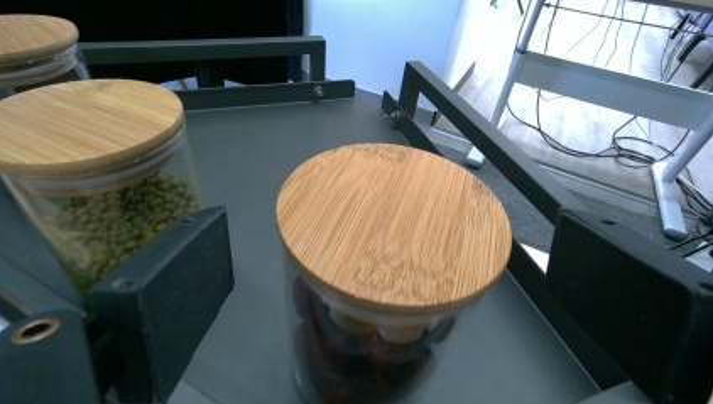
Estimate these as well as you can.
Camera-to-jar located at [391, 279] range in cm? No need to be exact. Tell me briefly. Close to 9 cm.
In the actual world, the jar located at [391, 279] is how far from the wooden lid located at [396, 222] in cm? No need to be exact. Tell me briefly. 2 cm
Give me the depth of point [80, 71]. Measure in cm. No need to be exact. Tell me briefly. Roughly 20 cm.
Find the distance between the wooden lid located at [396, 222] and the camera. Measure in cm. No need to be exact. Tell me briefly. About 10 cm.
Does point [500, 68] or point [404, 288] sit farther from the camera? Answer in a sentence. It would be point [500, 68].
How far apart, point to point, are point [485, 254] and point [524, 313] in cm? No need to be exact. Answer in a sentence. It comes to 11 cm.
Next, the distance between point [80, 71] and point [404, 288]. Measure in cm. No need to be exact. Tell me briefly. 22 cm or so.
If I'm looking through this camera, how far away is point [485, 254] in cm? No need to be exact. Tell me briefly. Maybe 9 cm.
